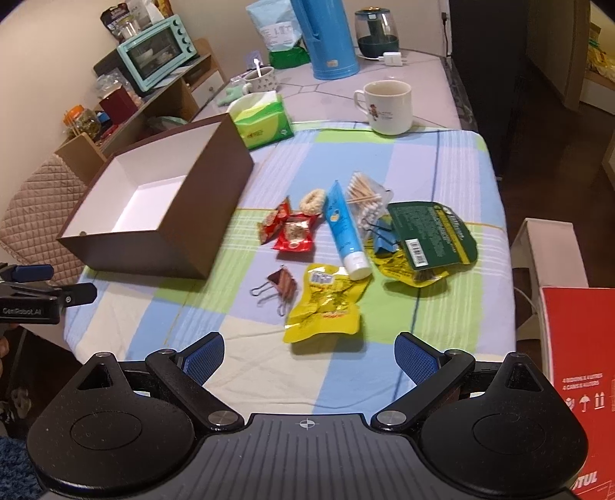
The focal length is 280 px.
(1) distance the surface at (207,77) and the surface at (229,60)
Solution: The vector from the surface at (207,77) to the surface at (229,60) has a length of 16.2 centimeters.
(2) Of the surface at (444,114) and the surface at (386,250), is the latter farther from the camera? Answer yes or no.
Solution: no
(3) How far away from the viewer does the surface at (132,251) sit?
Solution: From the lens, the surface at (132,251) is about 37.6 centimeters away.
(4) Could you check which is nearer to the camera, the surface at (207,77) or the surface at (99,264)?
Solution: Out of the surface at (207,77) and the surface at (99,264), closest to the camera is the surface at (99,264).
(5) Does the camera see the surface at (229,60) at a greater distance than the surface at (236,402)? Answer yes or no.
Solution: yes
